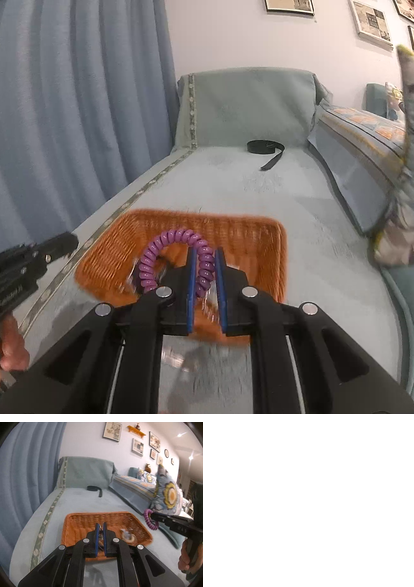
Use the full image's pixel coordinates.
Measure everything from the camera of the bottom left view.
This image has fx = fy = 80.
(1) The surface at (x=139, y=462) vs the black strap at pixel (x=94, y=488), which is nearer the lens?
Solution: The black strap at pixel (x=94, y=488), I think.
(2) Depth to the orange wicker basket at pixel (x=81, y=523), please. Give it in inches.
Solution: About 12.0 in from the camera.
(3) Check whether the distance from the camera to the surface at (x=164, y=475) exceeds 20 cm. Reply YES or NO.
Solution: YES.
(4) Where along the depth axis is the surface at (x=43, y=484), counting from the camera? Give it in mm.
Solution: 569 mm, roughly.
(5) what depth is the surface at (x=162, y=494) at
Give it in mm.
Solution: It's 368 mm away.
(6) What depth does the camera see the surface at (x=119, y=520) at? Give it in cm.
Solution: About 35.2 cm from the camera.
